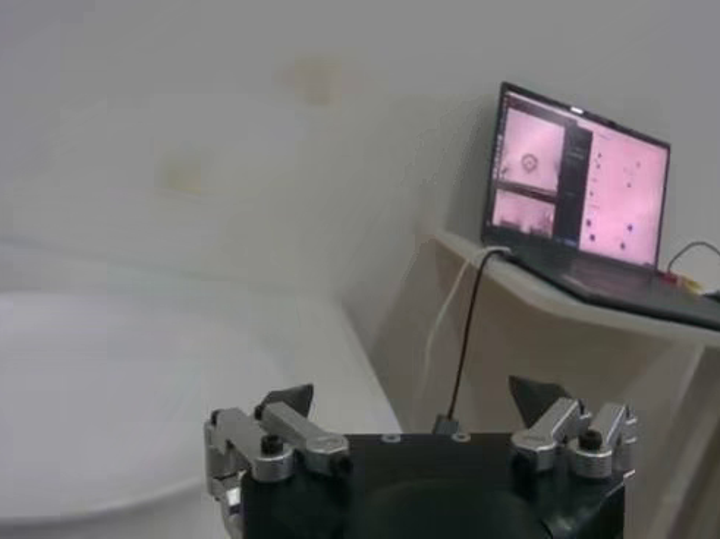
A string stretched from the point at 531,334 to the point at 376,164 would measure 42.4 cm.
Of the two, the point at 342,101 and the point at 531,334, the one nearest the camera is the point at 342,101.
Going straight from the point at 22,201 to the point at 418,65 covers 58.8 cm.
The camera is separated from the point at 376,164 by 76.5 cm.
The point at 78,290 appears at a camera distance of 58.7 cm.
From the look of it, the point at 288,276 is 77.8 cm from the camera.
The distance from the camera to the point at 22,201 is 67.5 cm.
The distance from the camera to the point at 418,65 comes out to 73.9 cm.
